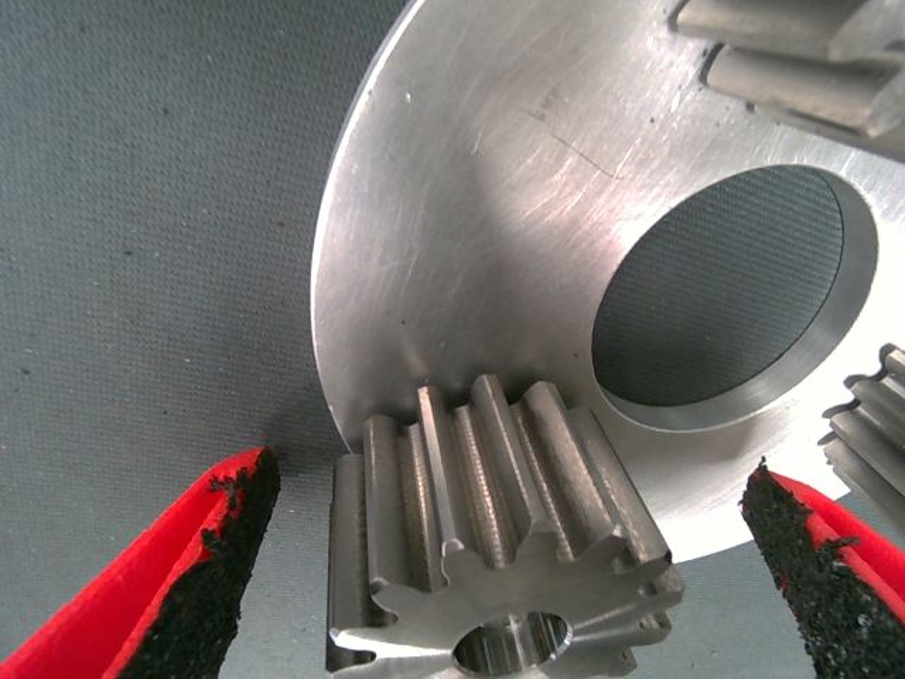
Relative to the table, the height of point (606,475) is 2.6 cm.
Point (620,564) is 3.7 cm above the table.
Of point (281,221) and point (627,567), point (627,567) is higher.
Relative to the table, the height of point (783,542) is 3.2 cm.
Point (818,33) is 2.0 cm above the table.
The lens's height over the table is 7.6 cm.
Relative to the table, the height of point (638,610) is 3.9 cm.
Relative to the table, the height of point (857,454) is 1.8 cm.
